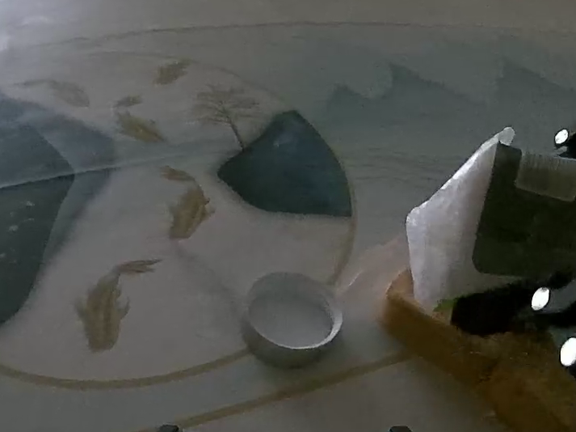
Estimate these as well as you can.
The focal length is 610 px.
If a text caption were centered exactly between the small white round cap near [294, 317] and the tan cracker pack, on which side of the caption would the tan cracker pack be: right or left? Right
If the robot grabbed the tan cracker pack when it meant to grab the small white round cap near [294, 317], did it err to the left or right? Right
